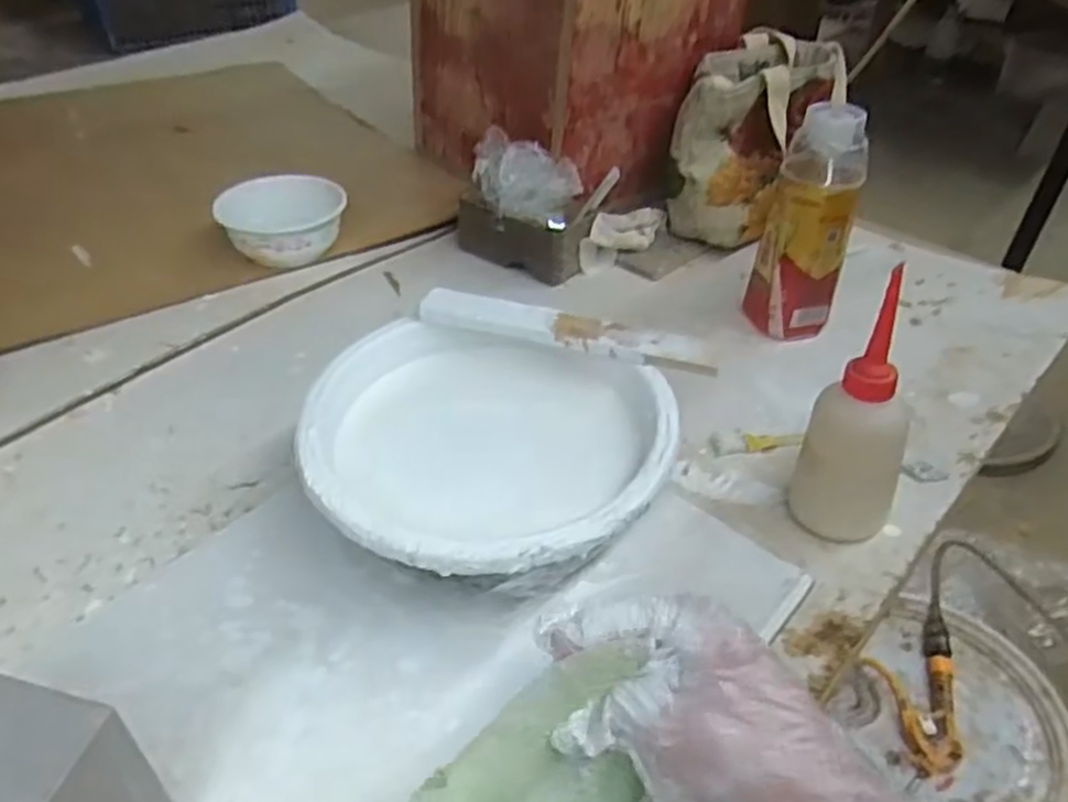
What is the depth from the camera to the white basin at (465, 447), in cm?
49.6
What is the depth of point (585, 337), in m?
0.527
